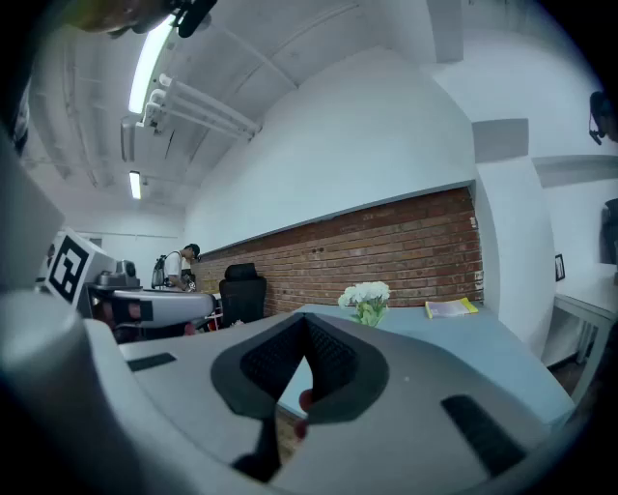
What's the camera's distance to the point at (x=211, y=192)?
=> It's roughly 94.9 inches from the lens.
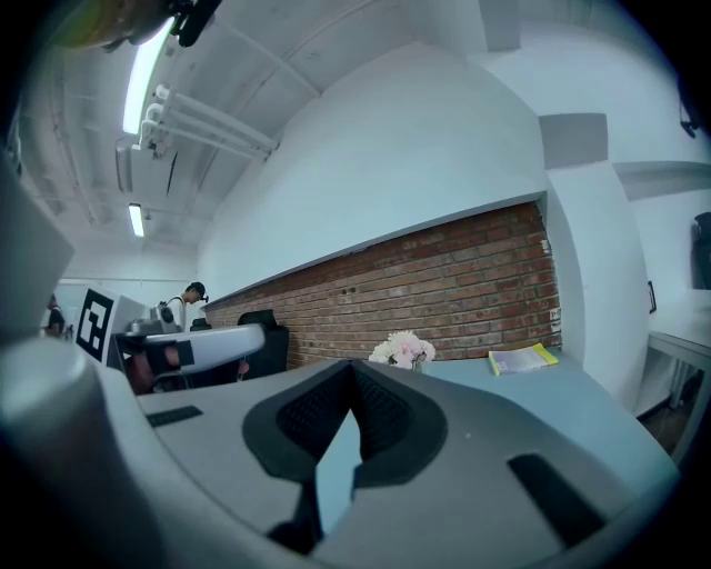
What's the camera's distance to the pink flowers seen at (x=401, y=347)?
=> It's roughly 12.5 inches from the lens.
